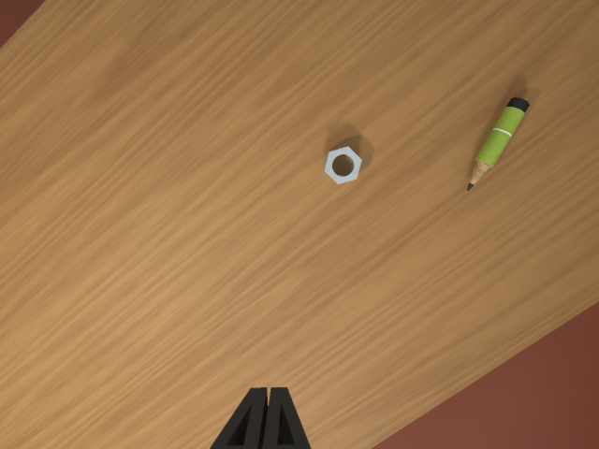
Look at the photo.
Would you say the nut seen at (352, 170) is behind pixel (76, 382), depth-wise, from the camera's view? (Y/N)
N.
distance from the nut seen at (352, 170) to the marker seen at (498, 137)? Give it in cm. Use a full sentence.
The real-world distance between the nut seen at (352, 170) and the marker seen at (498, 137) is approximately 14.0 cm.
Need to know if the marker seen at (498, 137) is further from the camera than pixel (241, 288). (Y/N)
N.
